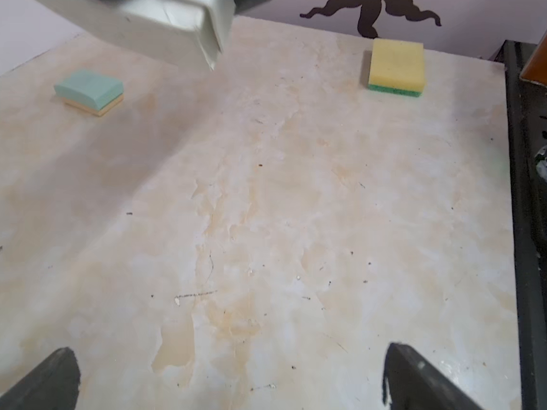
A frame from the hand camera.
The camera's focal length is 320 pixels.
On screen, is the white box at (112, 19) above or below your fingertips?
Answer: above
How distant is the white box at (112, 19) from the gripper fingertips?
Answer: ~111 mm
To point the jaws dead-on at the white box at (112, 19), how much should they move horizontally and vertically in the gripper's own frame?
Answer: left: 39 mm and up: 85 mm
